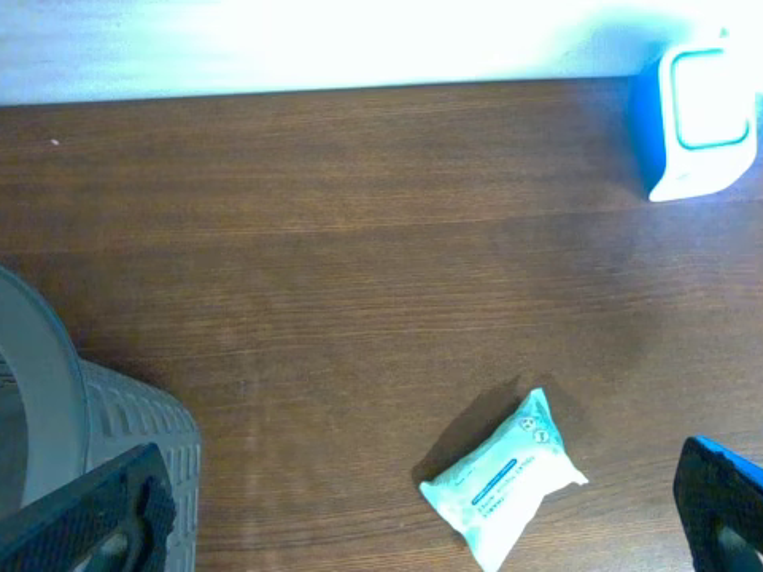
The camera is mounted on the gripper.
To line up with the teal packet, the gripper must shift right.
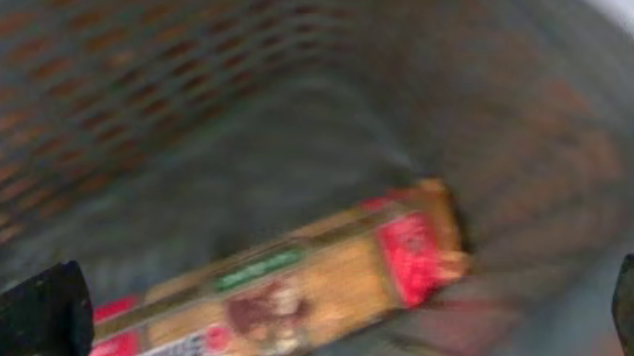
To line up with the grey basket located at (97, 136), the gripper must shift left.
